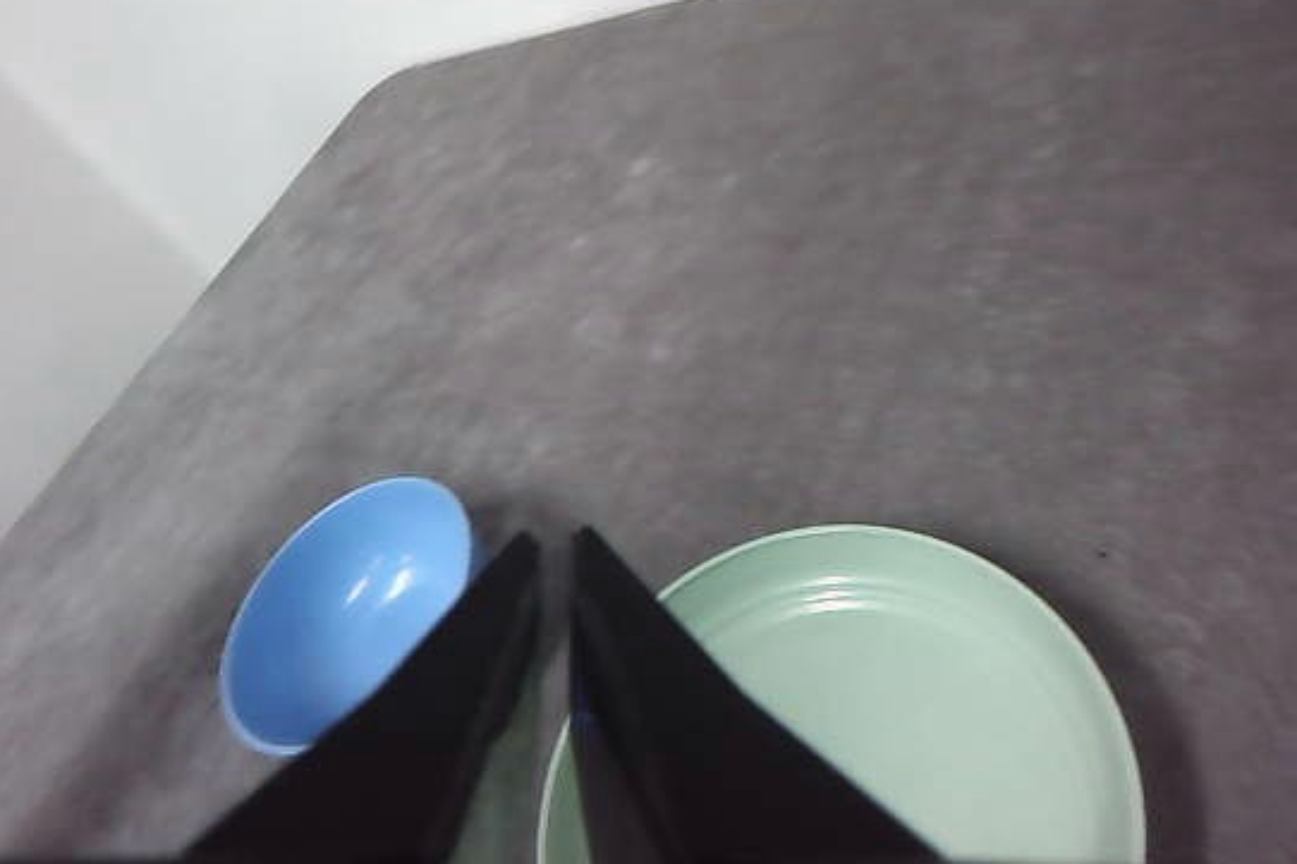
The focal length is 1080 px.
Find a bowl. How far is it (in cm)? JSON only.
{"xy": [348, 609], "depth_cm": 54.0}
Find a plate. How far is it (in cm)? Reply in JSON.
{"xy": [879, 704], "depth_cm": 38.1}
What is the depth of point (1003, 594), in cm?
36.4
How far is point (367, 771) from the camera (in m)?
0.075
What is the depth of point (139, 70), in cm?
128.7
